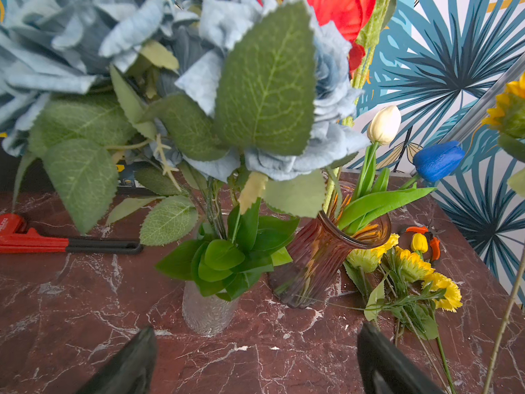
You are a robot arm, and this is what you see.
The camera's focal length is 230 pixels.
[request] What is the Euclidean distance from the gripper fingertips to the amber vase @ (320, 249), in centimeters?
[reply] 22.7
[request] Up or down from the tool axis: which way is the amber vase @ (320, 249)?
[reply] down
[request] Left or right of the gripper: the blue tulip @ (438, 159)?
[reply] right
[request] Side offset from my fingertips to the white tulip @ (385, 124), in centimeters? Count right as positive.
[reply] 15.7
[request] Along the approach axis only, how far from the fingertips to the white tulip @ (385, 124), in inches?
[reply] 8.9
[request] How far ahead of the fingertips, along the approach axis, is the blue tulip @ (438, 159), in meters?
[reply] 0.166
